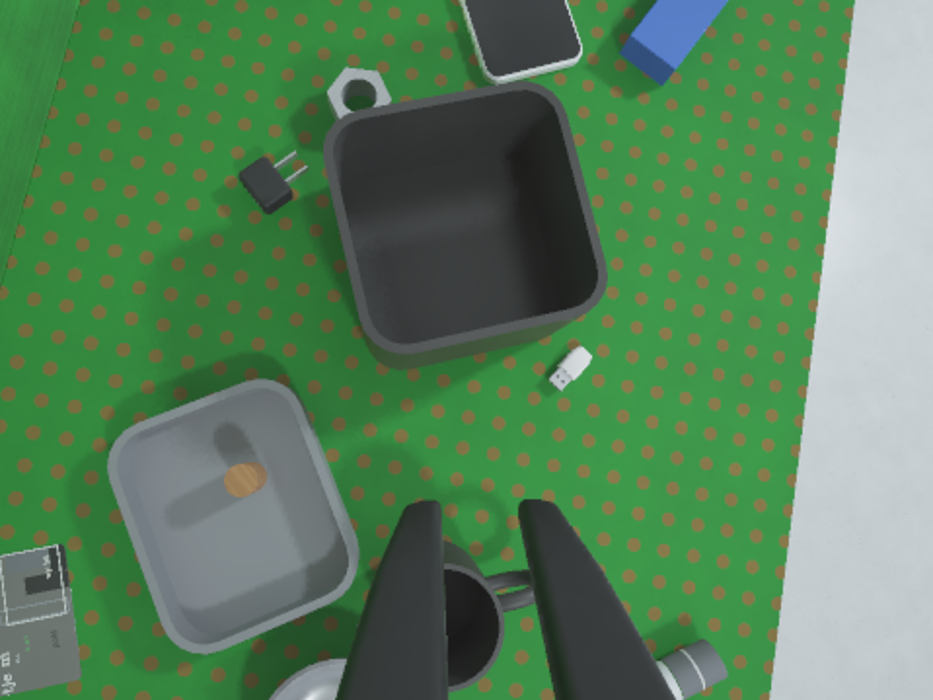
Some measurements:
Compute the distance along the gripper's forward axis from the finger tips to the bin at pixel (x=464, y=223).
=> The along-axis distance from the fingertips to the bin at pixel (x=464, y=223) works out to 33.7cm.
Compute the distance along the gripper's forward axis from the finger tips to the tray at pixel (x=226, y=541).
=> The along-axis distance from the fingertips to the tray at pixel (x=226, y=541) works out to 21.0cm.
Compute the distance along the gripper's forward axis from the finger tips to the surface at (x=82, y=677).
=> The along-axis distance from the fingertips to the surface at (x=82, y=677) works out to 16.2cm.
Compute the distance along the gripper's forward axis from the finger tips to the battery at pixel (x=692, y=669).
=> The along-axis distance from the fingertips to the battery at pixel (x=692, y=669) works out to 16.2cm.
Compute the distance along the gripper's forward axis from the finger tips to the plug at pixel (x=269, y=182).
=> The along-axis distance from the fingertips to the plug at pixel (x=269, y=182) works out to 33.1cm.
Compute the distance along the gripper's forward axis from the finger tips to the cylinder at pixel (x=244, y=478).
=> The along-axis distance from the fingertips to the cylinder at pixel (x=244, y=478) works out to 20.9cm.
